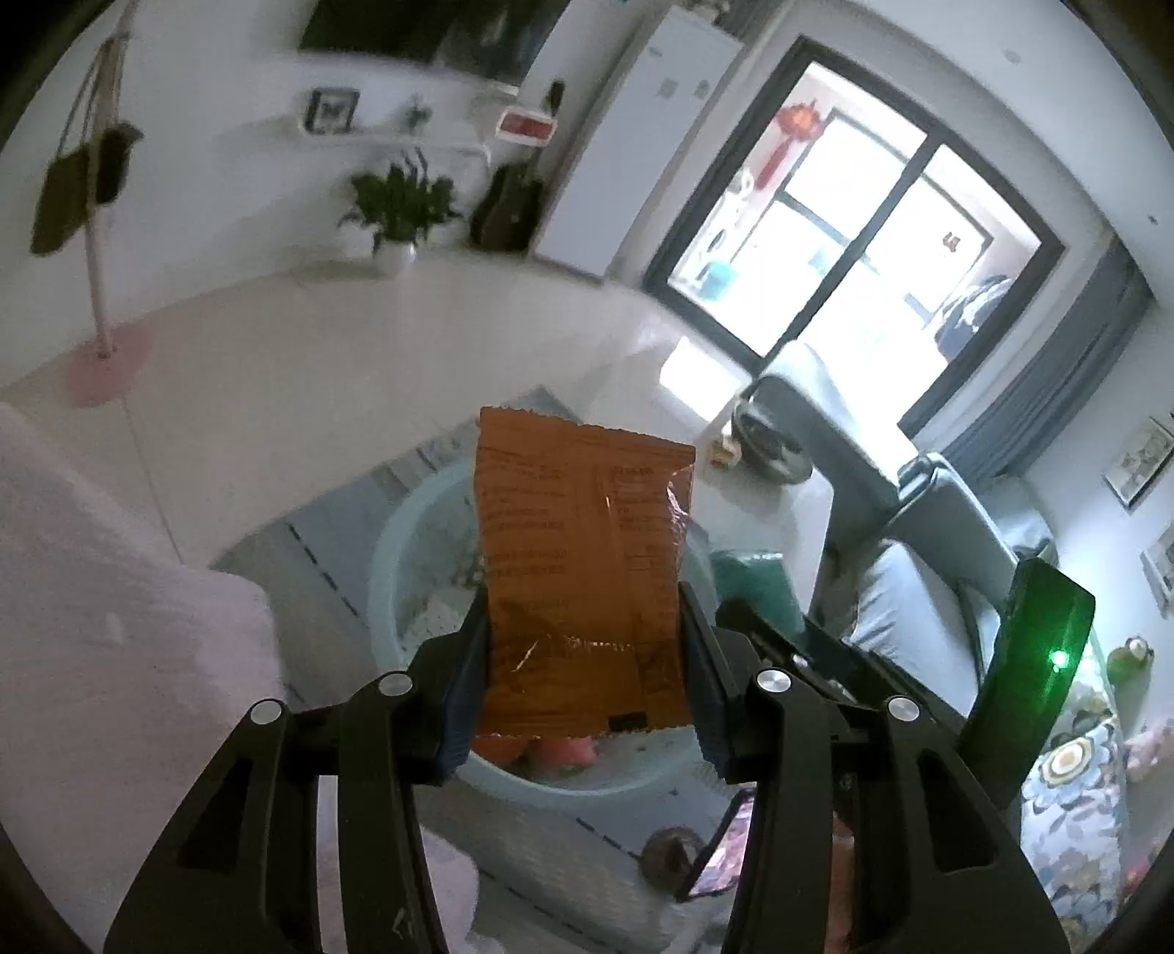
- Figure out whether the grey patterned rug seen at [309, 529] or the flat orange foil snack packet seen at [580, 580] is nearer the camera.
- The flat orange foil snack packet, by the look of it.
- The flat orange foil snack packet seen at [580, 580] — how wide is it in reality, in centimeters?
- About 4.7 cm.
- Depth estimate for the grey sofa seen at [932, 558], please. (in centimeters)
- 126.4 cm or so.
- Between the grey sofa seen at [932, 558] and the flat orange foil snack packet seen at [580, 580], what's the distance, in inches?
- Around 67.9 in.
